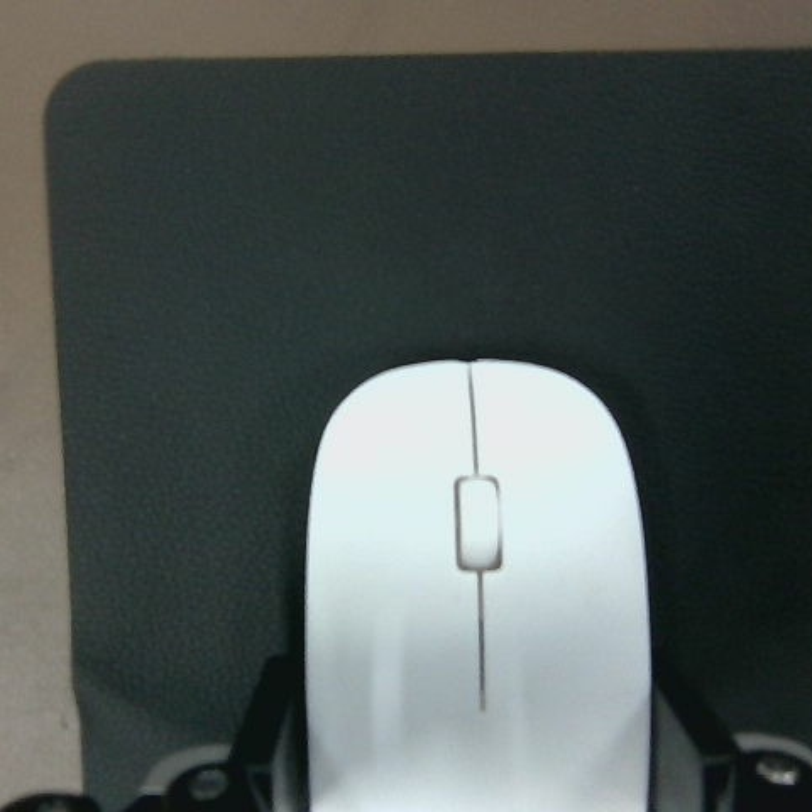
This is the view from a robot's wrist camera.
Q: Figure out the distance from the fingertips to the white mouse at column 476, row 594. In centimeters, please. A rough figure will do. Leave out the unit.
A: 4
